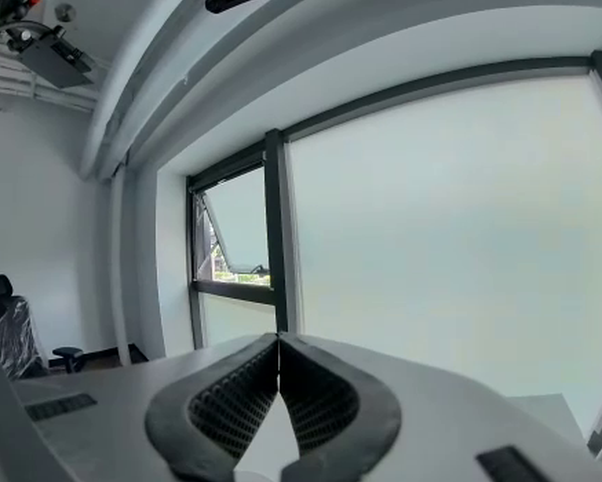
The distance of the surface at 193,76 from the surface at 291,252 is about 106.8 cm.
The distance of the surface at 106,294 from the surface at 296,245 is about 208.2 cm.
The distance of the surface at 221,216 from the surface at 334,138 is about 102.5 cm.
